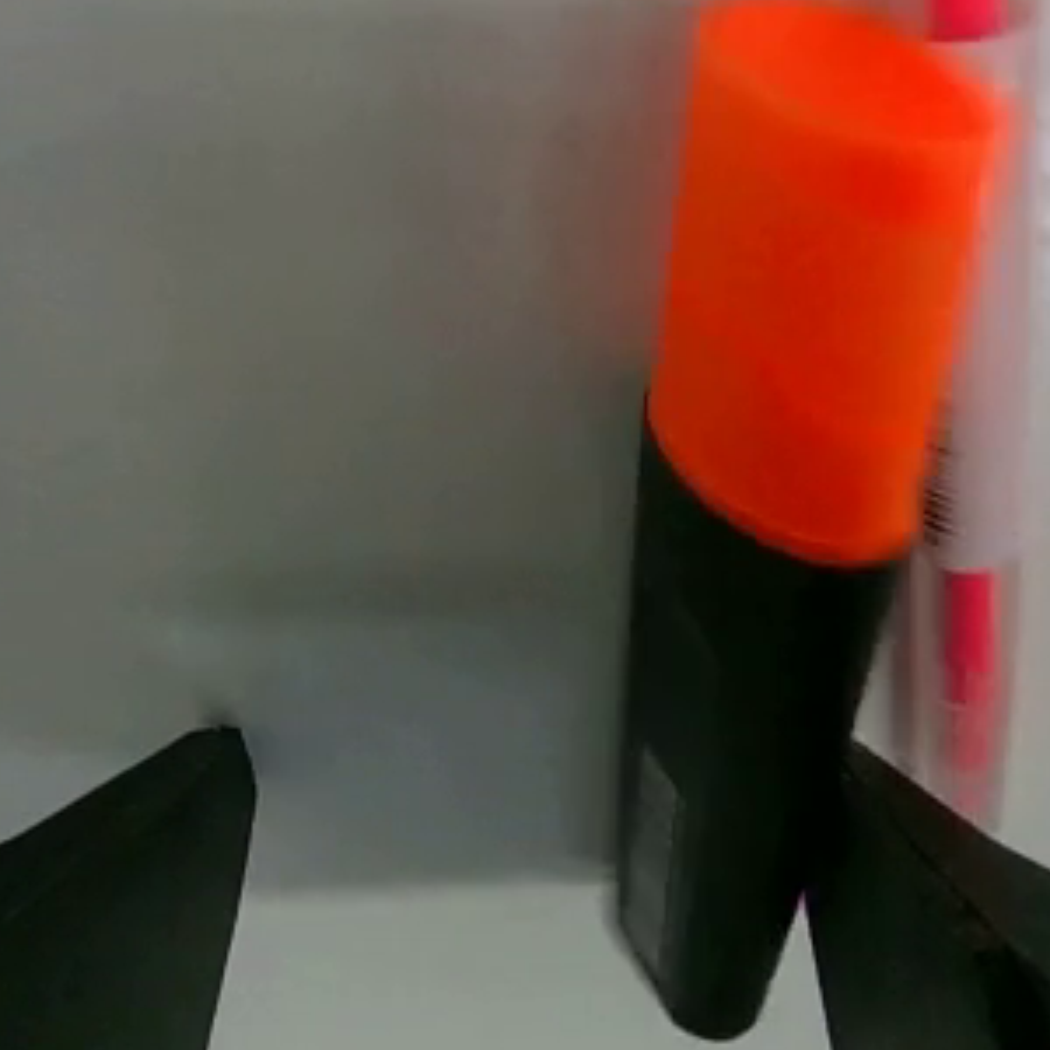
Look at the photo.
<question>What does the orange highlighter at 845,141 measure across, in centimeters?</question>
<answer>Approximately 2.2 cm.</answer>
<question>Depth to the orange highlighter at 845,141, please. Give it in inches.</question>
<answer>Approximately 3.4 in.</answer>
